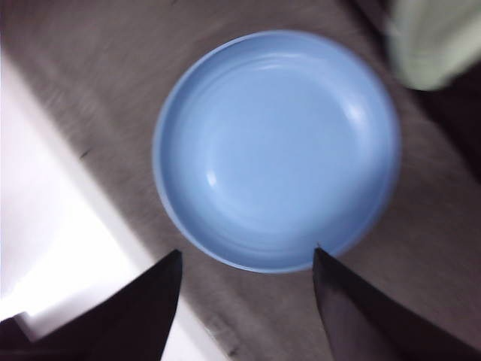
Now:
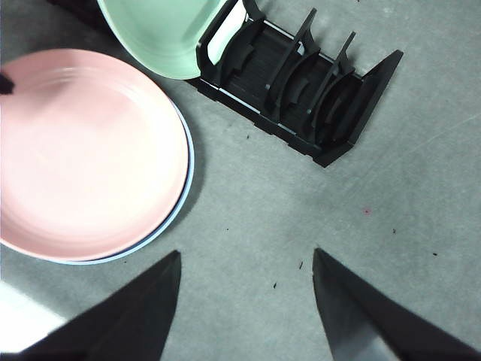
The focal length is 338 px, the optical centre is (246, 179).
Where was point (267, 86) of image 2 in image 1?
out of view
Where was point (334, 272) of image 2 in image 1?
on the gripper
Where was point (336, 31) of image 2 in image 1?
out of view
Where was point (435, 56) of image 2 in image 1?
out of view
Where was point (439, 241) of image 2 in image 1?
out of view
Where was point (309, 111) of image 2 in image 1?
out of view
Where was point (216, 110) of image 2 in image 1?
[424, 130]
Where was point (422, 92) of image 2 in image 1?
out of view
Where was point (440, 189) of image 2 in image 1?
out of view
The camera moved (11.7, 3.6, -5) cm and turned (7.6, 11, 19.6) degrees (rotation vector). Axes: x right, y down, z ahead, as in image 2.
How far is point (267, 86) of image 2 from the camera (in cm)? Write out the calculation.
In image 1: out of view, so can't triangulate
Estimated depth ≈ 31.8 cm
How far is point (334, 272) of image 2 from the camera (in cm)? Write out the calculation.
In image 1: it moves with the camera, so can't triangulate
Estimated depth ≈ 10.0 cm
